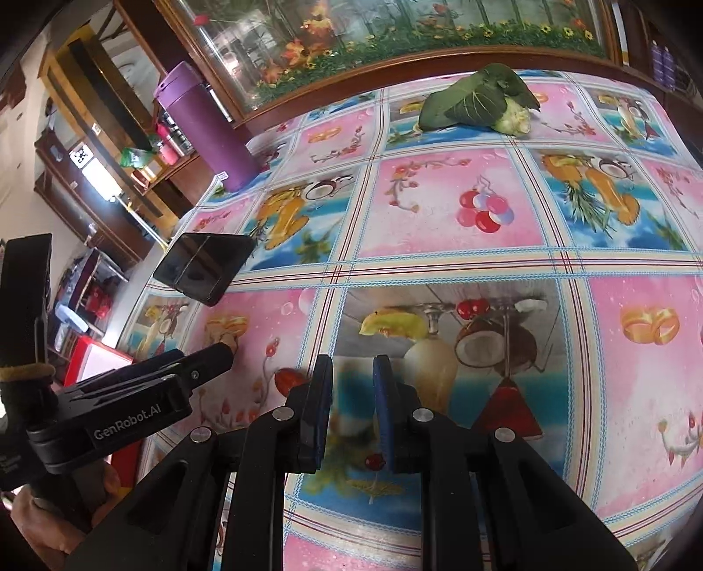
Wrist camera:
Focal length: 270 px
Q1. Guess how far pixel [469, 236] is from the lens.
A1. 15.4 cm

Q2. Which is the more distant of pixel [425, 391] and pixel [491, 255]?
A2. pixel [491, 255]

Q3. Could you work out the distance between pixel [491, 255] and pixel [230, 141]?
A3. 35.8 cm

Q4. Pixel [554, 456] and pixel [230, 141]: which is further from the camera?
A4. pixel [230, 141]

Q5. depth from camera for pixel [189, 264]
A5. 25.9 cm

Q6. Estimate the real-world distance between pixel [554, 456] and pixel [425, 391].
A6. 7.2 cm

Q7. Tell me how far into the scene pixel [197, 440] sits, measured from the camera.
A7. 6.3 cm

